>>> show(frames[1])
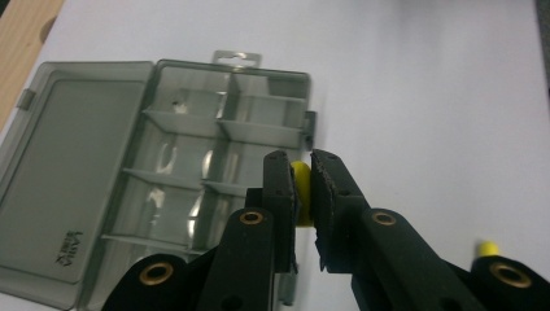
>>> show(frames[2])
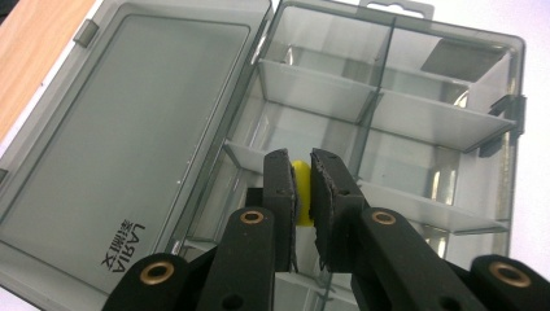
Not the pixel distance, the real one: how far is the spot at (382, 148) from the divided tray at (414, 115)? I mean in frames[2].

1.1 in.

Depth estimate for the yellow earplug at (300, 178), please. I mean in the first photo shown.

3.8 in.

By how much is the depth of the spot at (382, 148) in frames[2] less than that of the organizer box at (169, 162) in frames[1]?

3.2 in.

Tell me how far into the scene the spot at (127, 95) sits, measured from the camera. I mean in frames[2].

7.6 in.

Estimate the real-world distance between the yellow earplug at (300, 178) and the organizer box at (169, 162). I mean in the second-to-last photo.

7.4 in.

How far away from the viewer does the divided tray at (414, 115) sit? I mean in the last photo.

5.9 in.

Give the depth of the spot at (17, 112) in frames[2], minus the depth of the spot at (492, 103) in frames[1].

-1.6 in.

